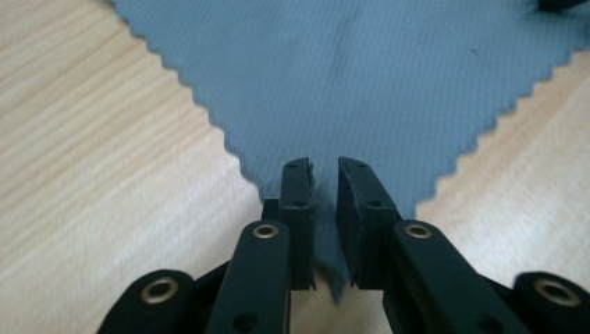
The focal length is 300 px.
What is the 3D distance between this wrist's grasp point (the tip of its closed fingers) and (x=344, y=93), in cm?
3.9

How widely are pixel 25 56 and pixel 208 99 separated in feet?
0.34

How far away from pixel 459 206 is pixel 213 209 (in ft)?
0.30

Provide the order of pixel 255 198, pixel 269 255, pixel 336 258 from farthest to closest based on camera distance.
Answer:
pixel 255 198, pixel 336 258, pixel 269 255

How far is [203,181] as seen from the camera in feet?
0.39

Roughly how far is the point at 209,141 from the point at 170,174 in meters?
0.02

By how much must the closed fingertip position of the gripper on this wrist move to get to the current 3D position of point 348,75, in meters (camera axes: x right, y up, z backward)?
(0.013, 0.045, -0.011)

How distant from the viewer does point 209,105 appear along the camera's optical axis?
0.402 feet

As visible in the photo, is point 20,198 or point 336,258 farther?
point 20,198

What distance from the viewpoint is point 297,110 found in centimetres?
11.7

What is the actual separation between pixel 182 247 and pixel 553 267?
0.13 meters

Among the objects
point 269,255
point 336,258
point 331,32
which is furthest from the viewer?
point 331,32

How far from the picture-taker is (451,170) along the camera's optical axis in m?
0.11

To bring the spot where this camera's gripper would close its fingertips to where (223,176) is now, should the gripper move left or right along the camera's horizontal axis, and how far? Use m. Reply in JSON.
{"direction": "left", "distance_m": 0.038}

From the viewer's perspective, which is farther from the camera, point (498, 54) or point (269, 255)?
point (498, 54)

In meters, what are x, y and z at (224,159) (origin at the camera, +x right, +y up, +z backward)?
(-0.028, 0.003, -0.120)

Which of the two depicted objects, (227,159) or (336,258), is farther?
(227,159)

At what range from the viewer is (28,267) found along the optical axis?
108mm

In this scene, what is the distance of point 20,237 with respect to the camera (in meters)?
0.11

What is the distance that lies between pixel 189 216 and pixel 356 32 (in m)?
0.11

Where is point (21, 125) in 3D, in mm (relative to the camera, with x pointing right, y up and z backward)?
(-120, 18, -131)

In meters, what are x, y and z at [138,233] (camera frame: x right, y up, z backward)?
(-0.058, -0.024, -0.111)

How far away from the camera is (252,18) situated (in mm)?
147

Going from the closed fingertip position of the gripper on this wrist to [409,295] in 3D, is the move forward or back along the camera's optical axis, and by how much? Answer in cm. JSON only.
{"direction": "back", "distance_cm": 5.2}

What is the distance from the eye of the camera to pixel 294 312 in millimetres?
100

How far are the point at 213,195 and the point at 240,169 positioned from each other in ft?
0.05

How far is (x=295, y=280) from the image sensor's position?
0.08m
